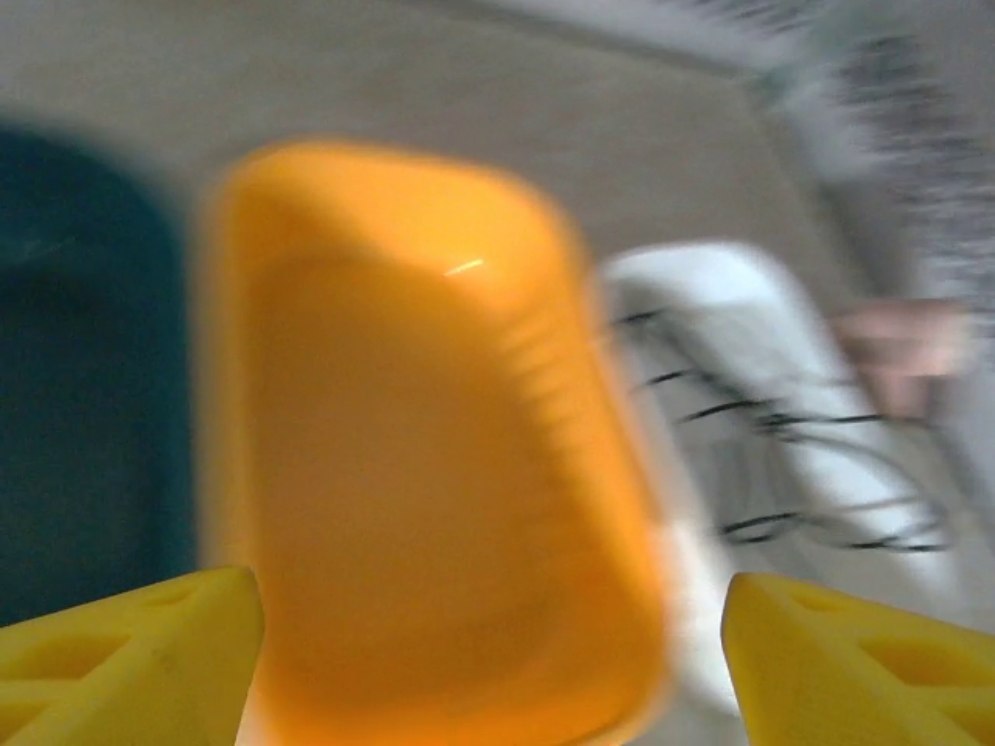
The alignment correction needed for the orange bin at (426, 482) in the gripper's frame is 3.0 centimetres to the left and 9.4 centimetres down.
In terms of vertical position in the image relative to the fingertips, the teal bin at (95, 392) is further up.
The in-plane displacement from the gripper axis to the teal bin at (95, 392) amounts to 15.2 centimetres to the left and 3.5 centimetres down.
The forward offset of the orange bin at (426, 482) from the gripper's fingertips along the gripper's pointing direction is 16.1 centimetres.
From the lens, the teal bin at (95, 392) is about 23.3 centimetres away.
